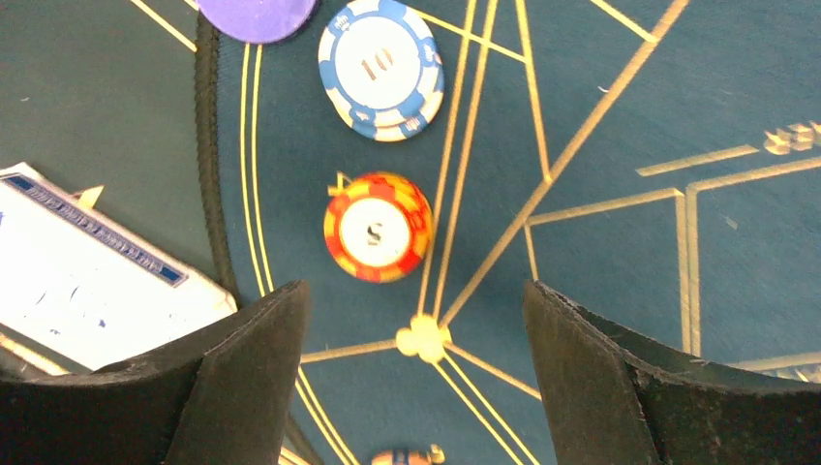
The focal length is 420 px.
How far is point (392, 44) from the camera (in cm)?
13.8
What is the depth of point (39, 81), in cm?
16.8
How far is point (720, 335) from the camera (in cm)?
18.1
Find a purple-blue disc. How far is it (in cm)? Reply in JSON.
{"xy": [258, 21], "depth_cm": 14.6}
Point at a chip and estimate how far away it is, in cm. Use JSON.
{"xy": [380, 62], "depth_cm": 14.0}
